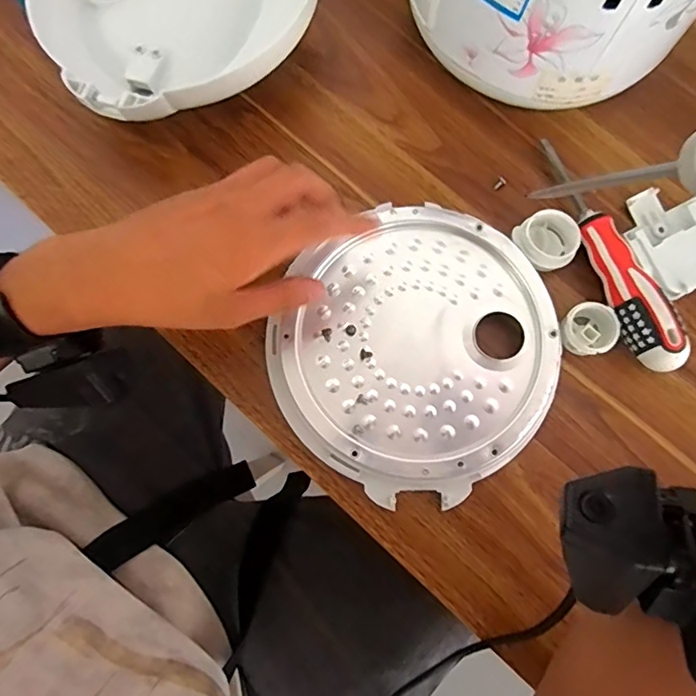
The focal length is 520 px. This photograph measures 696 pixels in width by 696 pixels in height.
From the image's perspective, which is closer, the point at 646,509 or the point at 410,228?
the point at 646,509

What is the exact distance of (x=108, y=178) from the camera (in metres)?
0.389

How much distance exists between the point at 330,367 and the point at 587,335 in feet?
0.559

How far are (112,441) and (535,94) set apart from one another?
46.9 centimetres

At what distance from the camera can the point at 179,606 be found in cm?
42.6

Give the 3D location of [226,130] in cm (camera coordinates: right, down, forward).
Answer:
(-9.4, -16.9, 40.0)

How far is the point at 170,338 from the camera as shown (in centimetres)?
35.8

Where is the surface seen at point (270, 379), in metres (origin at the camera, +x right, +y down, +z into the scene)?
(-0.053, 0.022, 0.356)

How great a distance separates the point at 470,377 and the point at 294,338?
0.120 meters

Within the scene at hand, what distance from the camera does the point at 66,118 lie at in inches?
15.55

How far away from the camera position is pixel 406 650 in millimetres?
463

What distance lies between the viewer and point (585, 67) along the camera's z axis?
0.331 m

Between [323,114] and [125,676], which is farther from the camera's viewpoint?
[323,114]

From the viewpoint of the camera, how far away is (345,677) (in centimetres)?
45.4

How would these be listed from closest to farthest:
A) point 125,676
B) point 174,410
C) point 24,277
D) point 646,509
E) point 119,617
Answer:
1. point 646,509
2. point 24,277
3. point 125,676
4. point 119,617
5. point 174,410

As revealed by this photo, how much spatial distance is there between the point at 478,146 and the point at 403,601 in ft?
1.316

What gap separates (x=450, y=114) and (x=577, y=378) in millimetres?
222

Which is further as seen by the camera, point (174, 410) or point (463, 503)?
point (174, 410)

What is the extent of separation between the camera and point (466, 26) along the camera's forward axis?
336 mm

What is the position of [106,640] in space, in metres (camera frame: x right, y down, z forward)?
(-0.148, 0.180, 0.319)

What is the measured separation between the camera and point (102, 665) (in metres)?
0.302

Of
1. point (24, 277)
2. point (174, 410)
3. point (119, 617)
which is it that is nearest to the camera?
point (24, 277)

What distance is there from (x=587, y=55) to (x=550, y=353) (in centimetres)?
18.6
